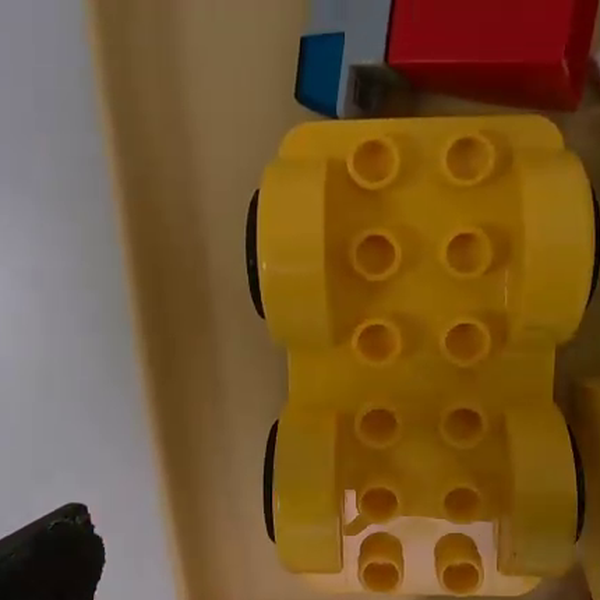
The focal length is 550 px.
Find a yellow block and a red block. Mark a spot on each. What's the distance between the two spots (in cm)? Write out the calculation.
Yellow block: pixel (426, 244), depth ≈ 8.8 cm
Red block: pixel (507, 52), depth ≈ 8.6 cm
Difference in the image plane ≈ 3.3 cm
Depth difference = 8.8 − 8.6 = 0.2 cm
Distance = √(difference in the image plane² + depth difference²) = √(3.3² + 0.2²) = 3.3 cm
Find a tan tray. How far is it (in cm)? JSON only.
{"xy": [197, 73], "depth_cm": 11.8}
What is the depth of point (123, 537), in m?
0.143
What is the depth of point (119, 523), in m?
0.142
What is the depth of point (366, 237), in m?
0.088
